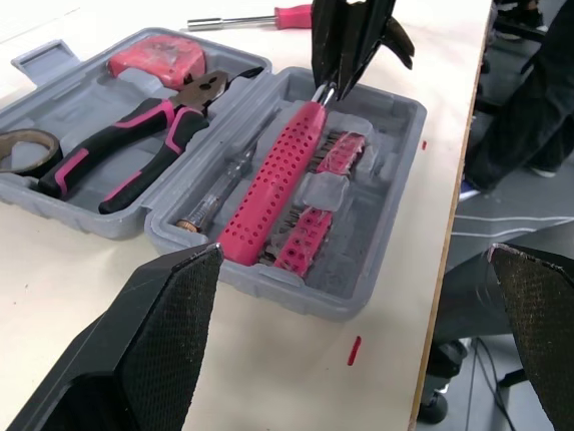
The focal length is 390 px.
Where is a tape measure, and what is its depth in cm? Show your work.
Pixel: (154, 61)
Endpoints: (120, 50), (205, 69)
Size in pixels = sqrt((205 - 120)^2 + (69 - 50)^2) = 87 px
Real size: about 6.6 cm
Depth = focal length * real size / size in pixels = 390 * 6.6 / 87 = 29.6 cm
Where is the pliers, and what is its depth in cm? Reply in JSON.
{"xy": [108, 140], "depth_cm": 24.4}
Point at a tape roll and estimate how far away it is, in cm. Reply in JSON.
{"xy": [25, 147], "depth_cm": 23.8}
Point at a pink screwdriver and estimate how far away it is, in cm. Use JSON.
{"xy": [250, 19], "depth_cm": 40.7}
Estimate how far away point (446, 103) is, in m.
0.367
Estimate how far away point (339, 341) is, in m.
0.194
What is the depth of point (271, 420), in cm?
16.4
